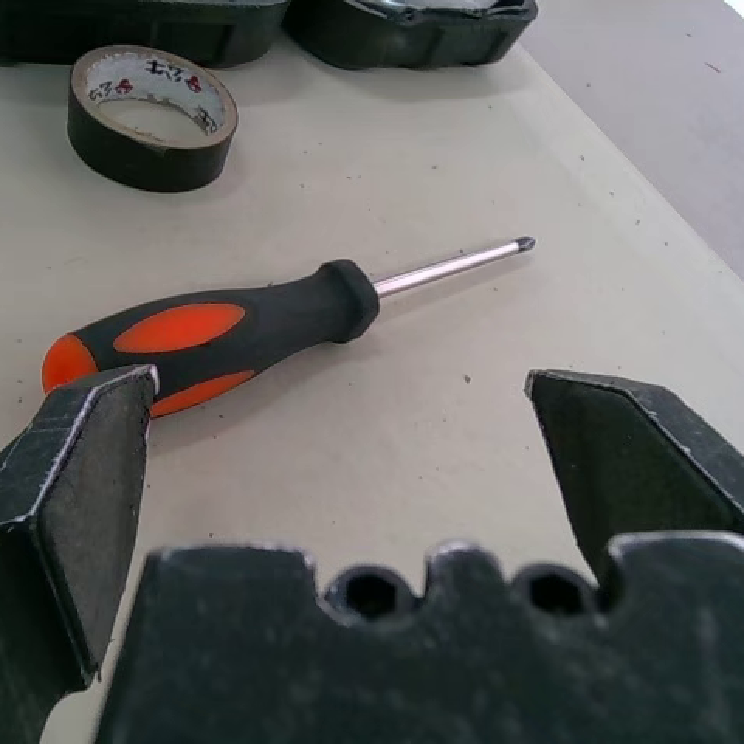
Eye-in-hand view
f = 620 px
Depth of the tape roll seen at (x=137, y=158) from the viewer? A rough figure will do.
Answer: I'd say 18 centimeters.
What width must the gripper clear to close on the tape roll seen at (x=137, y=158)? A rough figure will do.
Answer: Close to 5 centimeters.
